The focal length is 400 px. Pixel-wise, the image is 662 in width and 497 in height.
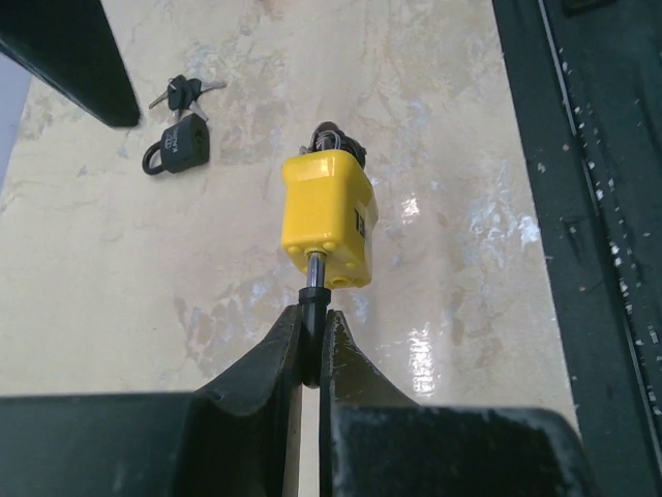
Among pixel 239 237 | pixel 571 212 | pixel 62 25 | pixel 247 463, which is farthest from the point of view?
pixel 239 237

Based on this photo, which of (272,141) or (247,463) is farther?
(272,141)

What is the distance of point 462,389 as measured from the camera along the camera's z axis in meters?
0.280

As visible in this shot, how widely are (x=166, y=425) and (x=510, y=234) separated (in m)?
0.304

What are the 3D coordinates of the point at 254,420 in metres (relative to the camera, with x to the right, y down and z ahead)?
(-0.011, 0.022, 0.052)

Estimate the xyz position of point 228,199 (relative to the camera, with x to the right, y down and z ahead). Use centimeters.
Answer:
(-11.3, -5.4, 41.6)

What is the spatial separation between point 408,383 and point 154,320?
0.863 feet

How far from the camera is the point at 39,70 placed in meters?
0.134

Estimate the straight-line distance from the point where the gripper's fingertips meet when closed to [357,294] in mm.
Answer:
185

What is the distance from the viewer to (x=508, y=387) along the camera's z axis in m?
0.270

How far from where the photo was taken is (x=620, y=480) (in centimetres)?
23.4

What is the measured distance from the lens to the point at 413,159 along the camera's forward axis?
0.348 meters

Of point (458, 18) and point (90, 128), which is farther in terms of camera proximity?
point (90, 128)

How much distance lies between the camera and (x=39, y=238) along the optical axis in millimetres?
523

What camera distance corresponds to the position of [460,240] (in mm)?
312

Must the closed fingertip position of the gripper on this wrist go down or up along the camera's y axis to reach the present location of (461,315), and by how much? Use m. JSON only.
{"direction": "down", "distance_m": 0.022}

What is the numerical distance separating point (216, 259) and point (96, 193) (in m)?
0.229

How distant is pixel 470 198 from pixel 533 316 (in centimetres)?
10.1

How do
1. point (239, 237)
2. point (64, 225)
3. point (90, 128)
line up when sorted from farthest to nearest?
1. point (90, 128)
2. point (64, 225)
3. point (239, 237)

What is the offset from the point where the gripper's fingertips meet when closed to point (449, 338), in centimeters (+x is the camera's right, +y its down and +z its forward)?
(9.0, 3.9, 14.6)

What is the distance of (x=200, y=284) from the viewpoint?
39.7cm

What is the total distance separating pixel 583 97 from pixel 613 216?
99 mm

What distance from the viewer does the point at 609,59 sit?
304 millimetres

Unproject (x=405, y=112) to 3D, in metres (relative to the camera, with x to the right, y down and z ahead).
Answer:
(0.062, -0.126, 0.365)

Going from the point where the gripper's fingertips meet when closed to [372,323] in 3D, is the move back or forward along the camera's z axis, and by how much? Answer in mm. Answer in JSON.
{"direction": "forward", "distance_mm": 171}

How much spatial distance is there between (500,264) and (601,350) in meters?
0.084

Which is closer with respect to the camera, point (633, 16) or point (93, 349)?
point (633, 16)
